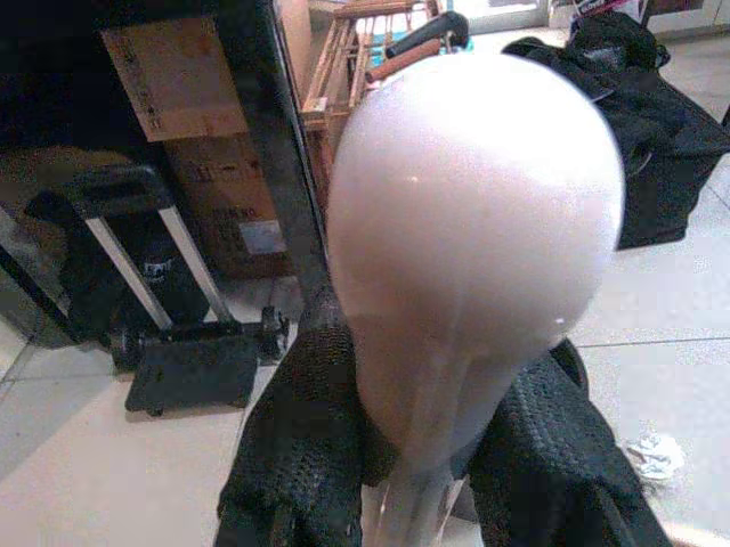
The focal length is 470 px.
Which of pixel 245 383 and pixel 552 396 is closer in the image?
pixel 552 396

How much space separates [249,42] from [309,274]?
403mm

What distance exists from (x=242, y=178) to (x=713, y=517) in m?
0.87

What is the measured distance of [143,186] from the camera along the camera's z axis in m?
0.66

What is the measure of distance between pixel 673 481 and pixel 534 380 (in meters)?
0.75

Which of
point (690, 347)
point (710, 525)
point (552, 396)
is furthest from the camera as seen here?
point (690, 347)

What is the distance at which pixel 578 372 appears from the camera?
51.8 centimetres

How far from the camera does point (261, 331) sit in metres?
0.85

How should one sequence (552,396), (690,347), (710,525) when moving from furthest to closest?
(690,347) > (710,525) > (552,396)

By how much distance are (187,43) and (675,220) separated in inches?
36.04

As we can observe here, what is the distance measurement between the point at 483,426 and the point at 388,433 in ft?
0.04

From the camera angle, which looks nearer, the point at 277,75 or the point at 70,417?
the point at 277,75

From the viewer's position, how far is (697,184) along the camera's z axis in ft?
2.79

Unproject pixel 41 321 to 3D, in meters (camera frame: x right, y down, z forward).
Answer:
(-0.667, 0.105, 0.947)

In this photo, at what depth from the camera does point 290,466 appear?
0.180 feet

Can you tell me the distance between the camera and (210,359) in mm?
838

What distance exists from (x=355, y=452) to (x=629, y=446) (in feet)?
2.48

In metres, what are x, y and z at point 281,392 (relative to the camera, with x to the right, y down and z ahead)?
(-0.011, 0.016, 0.062)

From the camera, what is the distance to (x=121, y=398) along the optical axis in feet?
2.84

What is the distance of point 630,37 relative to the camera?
1036 mm

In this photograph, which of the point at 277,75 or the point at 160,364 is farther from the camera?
the point at 160,364

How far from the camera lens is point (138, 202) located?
2.187 ft

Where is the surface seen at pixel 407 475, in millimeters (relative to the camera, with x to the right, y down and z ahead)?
(6, 31, 69)
